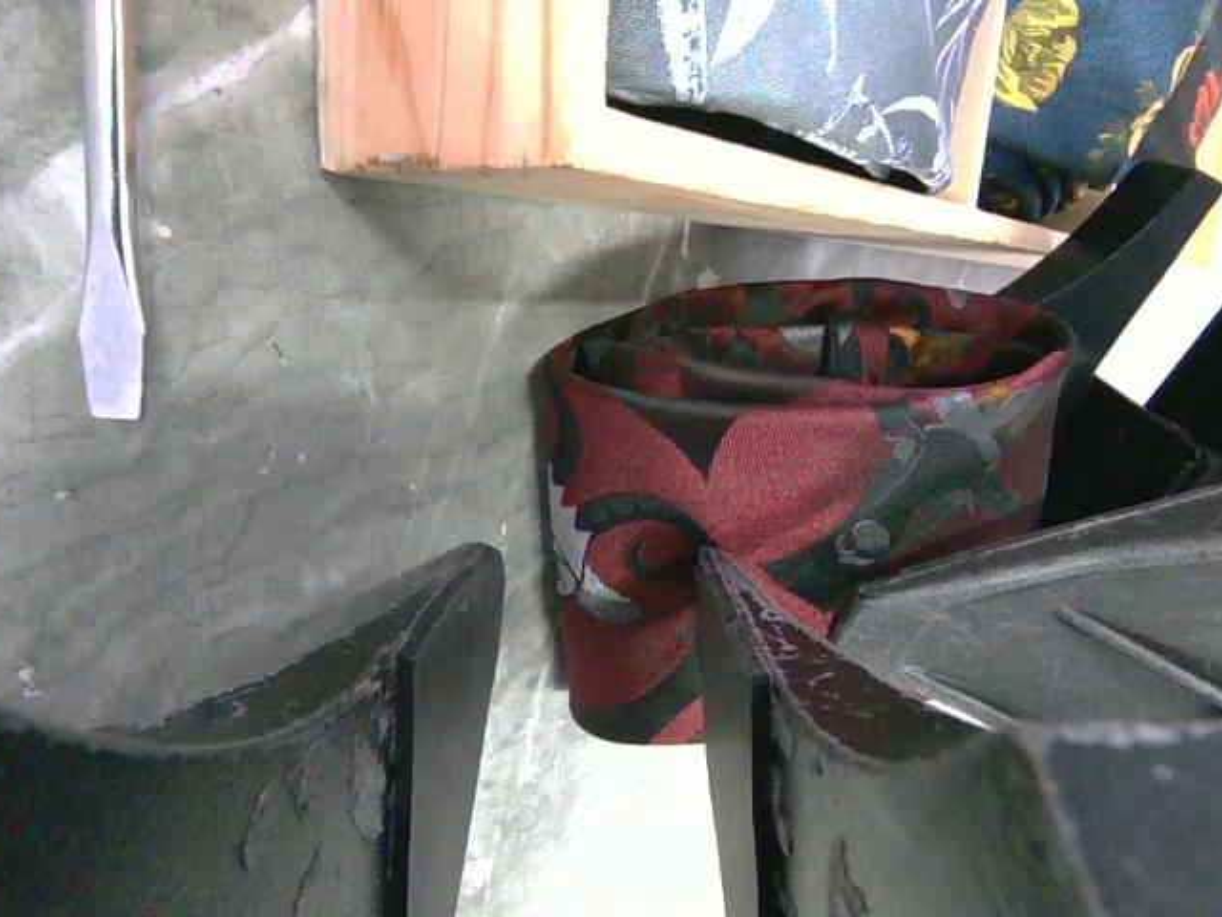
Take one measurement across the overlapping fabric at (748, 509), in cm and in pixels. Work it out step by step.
Actual span ≈ 9.0 cm
Endpoints: (549, 529), (1045, 481)
Span in the image = √((1045 - 549)² + (529 - 481)²) = 498 px
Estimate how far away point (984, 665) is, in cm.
13.5
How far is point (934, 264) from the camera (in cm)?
27.5
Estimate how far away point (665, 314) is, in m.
0.157
